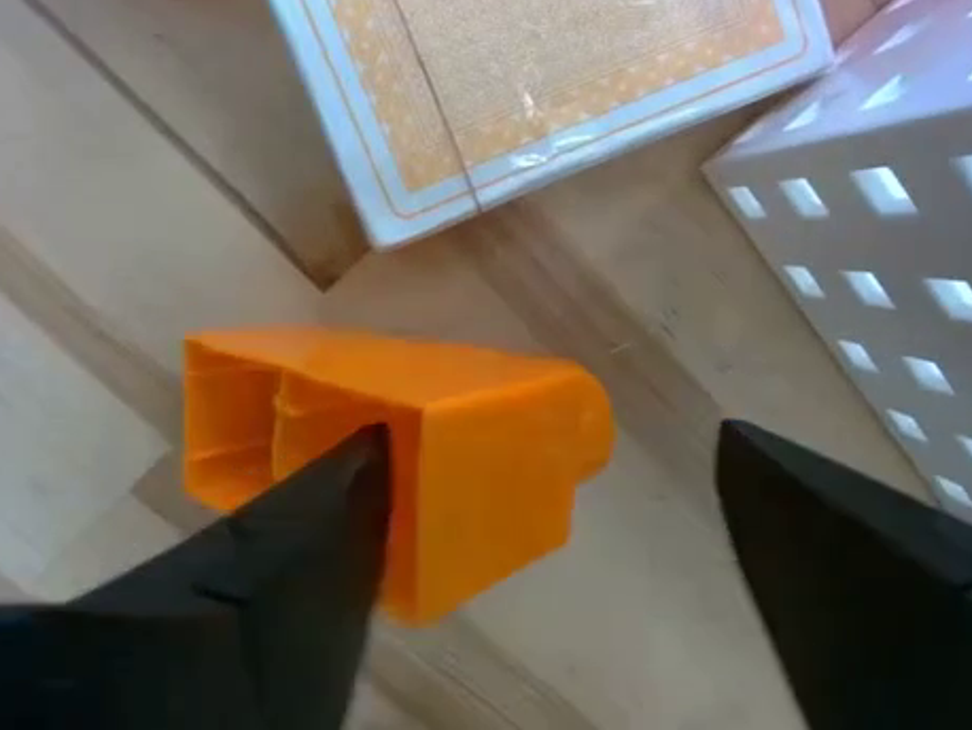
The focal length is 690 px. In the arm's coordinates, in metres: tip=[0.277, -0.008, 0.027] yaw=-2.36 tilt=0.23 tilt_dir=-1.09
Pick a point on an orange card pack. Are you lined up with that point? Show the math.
Orange card pack: pixel (531, 62)
Going straight down, the gripper lands at: (571, 464)
Error right in the picture ≈ -0.005 m
Error up in the picture ≈ 0.066 m
Picture right, in the arm's axes = (cos(yaw), sin(yaw)) = (cos(-2.36), sin(-2.36)) = (-0.710, -0.704)
Picture up, in the arm's axes = (-sin(yaw), cos(yaw)) = (0.704, -0.710)
Move = error right × picture right + error up × picture up = -0.005 × (-0.710, -0.704) + 0.066 × (0.704, -0.710) = (0.050, -0.043) m
Target = tip + move = (0.277, -0.008) + (0.050, -0.043) = (0.327, -0.051) m
Distance to move = √(0.050² + (-0.043)²) = 0.066 m
Lined up (within 0.02 m)? 0.066 ≥ 0.02, so no
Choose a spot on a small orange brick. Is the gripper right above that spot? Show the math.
Small orange brick: pixel (446, 465)
Going straight down, the gripper lands at: (571, 464)
Error right in the picture ≈ -0.019 m
Error up in the picture ≈ 0.005 m
Picture right, in the arm's axes = (cos(yaw), sin(yaw)) = (cos(-2.36), sin(-2.36)) = (-0.710, -0.704)
Picture up, in the arm's axes = (-sin(yaw), cos(yaw)) = (0.704, -0.710)
Move = error right × picture right + error up × picture up = -0.019 × (-0.710, -0.704) + 0.005 × (0.704, -0.710) = (0.017, 0.010) m
Target = tip + move = (0.277, -0.008) + (0.017, 0.010) = (0.294, 0.002) m
Distance to move = √(0.017² + 0.010²) = 0.01972 m
Lined up (within 0.02 m)? 0.01972 < 0.02, so yes
